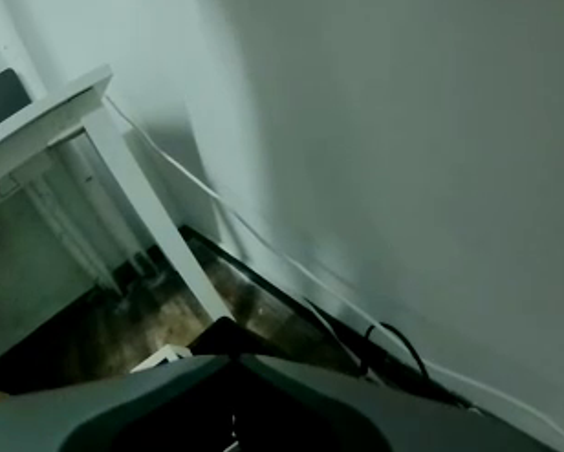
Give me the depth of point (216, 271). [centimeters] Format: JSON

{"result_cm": 106.2}

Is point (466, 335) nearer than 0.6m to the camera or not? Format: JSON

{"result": true}

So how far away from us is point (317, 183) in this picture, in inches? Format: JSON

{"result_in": 16.0}

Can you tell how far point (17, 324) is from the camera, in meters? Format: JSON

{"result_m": 0.892}

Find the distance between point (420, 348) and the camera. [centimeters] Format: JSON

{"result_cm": 45.2}

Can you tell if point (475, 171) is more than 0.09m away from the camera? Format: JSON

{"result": true}

